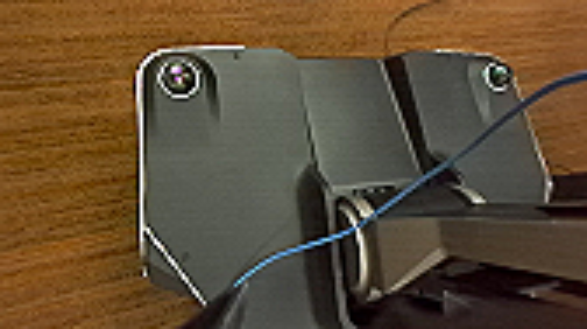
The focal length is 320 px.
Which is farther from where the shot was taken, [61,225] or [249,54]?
[61,225]

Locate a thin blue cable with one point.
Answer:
(421, 183)

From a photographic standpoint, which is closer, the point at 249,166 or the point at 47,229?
the point at 249,166

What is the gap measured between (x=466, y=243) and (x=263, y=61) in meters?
0.353

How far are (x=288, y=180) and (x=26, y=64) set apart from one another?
60.2cm

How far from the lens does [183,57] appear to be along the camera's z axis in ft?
1.419

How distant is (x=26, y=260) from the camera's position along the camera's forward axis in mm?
564

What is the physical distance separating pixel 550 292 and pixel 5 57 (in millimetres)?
851

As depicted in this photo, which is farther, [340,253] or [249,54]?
[249,54]

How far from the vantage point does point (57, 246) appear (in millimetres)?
615

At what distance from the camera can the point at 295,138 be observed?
445 mm

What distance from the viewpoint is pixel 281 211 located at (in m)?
0.411

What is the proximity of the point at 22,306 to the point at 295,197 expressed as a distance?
1.797ft

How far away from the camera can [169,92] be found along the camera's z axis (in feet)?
1.365

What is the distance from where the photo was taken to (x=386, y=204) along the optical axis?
1.132 ft

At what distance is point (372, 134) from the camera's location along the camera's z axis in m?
0.516

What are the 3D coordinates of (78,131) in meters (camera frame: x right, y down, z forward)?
(-0.441, -0.068, 0.650)

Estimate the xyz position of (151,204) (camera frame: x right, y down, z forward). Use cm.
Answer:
(-17.2, 4.9, 38.6)
